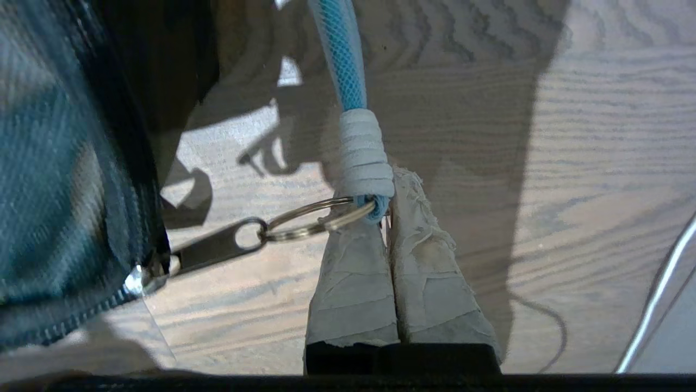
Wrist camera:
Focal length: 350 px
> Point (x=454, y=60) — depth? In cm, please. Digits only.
23.5
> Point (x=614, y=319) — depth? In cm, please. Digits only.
44.7
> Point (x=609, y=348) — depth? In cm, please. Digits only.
48.7
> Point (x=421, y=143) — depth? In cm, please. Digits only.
26.4
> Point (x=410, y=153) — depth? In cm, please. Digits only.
26.6
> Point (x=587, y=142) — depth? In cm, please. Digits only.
29.1
